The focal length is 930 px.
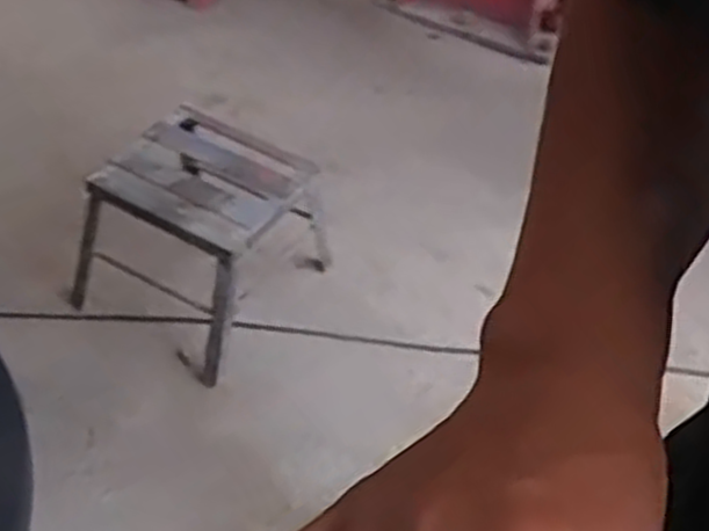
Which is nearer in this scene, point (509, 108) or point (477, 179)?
point (477, 179)

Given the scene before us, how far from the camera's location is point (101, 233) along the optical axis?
1.45 m

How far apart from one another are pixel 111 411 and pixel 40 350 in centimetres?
15.3

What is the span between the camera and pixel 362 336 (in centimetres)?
152.4

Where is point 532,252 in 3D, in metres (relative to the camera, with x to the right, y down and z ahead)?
(0.062, -0.004, 0.336)

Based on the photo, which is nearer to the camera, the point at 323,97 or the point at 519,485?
the point at 519,485

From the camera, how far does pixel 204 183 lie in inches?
55.45

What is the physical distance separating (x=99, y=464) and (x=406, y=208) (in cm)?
75.6

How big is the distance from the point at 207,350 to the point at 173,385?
7.7 centimetres

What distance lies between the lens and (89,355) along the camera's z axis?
55.19 inches

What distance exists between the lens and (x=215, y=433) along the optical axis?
53.53 inches

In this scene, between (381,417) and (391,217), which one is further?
(391,217)

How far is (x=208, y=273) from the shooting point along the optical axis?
1.52m

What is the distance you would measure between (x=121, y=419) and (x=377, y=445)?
15.33 inches

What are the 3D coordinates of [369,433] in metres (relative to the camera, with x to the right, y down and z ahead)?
(0.022, 0.258, 1.418)

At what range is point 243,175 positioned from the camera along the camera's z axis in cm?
144.8

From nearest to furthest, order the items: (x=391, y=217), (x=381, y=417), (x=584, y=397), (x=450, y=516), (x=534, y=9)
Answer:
(x=450, y=516), (x=584, y=397), (x=381, y=417), (x=391, y=217), (x=534, y=9)

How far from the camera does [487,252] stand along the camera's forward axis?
162.7 cm

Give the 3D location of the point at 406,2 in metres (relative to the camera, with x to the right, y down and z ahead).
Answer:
(0.119, -0.620, 2.259)

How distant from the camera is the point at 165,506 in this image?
1.26 metres

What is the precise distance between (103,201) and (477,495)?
123.1 cm

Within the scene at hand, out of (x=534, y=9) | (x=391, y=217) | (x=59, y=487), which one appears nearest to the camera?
(x=59, y=487)

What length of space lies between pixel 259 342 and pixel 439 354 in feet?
0.96
